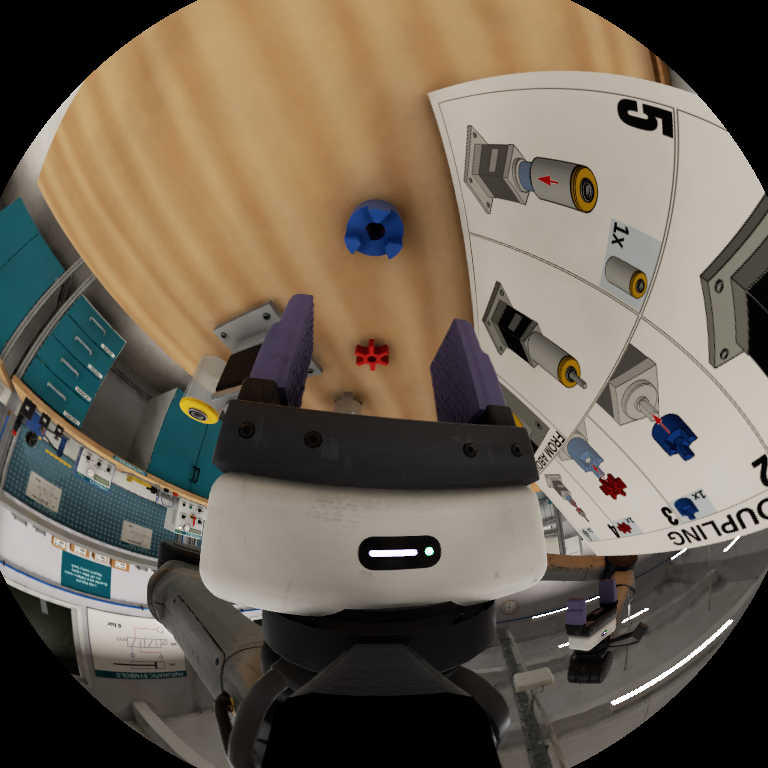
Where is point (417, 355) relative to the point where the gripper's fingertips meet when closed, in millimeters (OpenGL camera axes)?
(41, 7, -161)

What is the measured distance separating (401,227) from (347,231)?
0.123 feet

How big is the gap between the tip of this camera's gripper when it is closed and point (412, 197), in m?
0.114

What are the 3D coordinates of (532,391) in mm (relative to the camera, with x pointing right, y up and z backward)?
(139, -7, -214)

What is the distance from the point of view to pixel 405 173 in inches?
5.37

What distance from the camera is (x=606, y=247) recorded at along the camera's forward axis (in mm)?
77

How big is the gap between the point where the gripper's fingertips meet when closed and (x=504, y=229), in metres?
0.108

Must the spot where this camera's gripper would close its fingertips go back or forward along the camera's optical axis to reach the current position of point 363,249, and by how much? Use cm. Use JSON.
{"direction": "forward", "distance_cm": 4.0}

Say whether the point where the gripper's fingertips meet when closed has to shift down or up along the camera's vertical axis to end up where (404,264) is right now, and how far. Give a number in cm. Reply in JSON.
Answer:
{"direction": "up", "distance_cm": 7.4}

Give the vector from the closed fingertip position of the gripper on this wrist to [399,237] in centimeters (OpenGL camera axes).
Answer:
(1.3, 7.8, -3.2)

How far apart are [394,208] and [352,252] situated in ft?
0.148

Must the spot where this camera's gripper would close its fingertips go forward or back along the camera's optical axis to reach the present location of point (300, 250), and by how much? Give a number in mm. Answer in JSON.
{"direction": "forward", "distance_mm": 56}

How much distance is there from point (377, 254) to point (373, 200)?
0.041 meters

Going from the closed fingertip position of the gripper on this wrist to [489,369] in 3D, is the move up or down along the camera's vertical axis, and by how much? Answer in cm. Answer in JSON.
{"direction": "down", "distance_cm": 1.9}

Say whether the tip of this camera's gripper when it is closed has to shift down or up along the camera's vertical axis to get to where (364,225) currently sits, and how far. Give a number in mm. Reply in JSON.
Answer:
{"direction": "up", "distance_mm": 83}

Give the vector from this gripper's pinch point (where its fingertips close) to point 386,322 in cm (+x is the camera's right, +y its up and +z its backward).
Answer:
(0.5, 3.6, -12.2)

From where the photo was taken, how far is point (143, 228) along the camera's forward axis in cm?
13.4

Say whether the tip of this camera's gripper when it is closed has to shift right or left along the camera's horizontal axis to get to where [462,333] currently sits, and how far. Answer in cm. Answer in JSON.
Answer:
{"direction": "right", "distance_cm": 3.9}

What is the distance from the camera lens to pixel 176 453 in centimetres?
129.1

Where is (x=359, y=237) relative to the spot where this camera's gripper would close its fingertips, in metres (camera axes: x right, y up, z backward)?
(-0.014, 0.073, -0.025)
